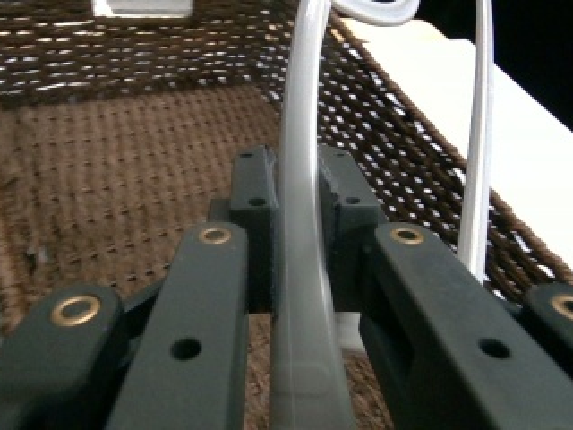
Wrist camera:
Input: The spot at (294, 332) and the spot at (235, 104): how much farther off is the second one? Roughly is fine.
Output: 31 cm
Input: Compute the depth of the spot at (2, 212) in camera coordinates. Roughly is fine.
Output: 14 cm
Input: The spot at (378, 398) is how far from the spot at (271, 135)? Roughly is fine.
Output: 25 cm
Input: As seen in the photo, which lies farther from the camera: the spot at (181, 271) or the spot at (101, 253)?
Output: The spot at (101, 253)
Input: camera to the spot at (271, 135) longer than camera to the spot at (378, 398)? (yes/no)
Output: Yes
